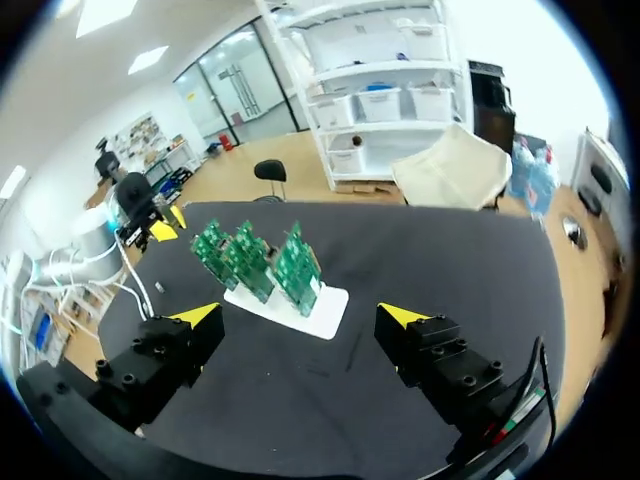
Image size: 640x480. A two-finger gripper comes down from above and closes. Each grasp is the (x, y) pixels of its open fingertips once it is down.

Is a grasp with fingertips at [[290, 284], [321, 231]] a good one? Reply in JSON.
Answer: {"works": false, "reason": "slips"}

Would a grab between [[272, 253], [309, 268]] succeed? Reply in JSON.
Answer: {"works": true}

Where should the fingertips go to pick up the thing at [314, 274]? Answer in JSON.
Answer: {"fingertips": [[269, 287], [304, 235]]}

